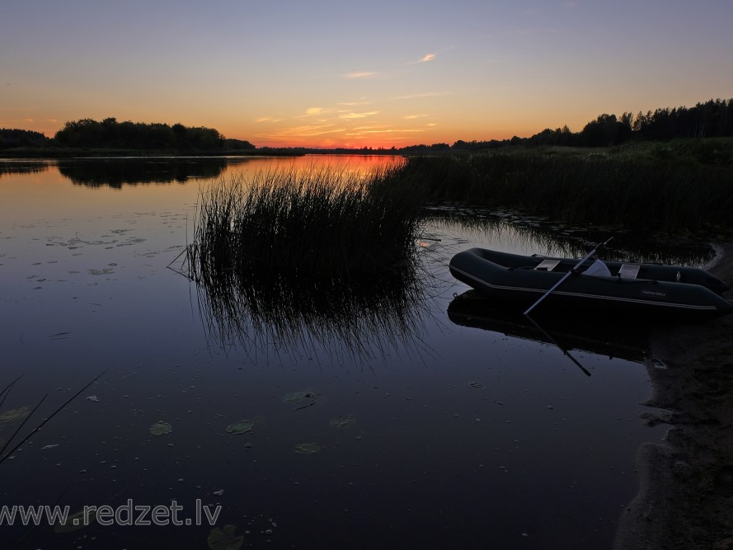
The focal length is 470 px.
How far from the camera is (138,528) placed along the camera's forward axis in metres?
2.42

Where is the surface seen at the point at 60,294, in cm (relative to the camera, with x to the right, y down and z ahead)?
(-396, 26, 627)

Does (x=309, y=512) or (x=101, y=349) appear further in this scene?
(x=101, y=349)

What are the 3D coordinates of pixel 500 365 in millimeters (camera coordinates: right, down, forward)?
(1235, 837, 4349)

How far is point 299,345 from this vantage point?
4881 millimetres

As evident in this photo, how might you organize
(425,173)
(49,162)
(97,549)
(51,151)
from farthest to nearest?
(51,151), (49,162), (425,173), (97,549)

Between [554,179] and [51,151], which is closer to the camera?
[554,179]

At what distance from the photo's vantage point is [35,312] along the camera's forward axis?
5630 mm

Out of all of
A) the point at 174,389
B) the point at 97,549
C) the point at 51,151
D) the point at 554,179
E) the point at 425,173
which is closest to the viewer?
the point at 97,549

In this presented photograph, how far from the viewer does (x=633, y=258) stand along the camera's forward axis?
8.39 meters

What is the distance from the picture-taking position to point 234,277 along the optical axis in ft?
23.5

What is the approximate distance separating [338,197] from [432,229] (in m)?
4.82

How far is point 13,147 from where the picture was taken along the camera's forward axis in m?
65.8

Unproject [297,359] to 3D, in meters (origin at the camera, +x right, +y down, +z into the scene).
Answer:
(-0.65, 0.80, 4.50)

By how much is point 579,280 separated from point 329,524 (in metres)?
4.06

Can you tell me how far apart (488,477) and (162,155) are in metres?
74.8

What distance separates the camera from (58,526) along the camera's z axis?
244 cm

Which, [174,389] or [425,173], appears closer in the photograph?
[174,389]

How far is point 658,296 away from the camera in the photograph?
490cm

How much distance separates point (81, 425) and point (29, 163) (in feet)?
155

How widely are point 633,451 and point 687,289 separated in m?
2.68

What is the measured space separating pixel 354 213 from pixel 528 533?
5.73m

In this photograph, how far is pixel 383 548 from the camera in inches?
88.4
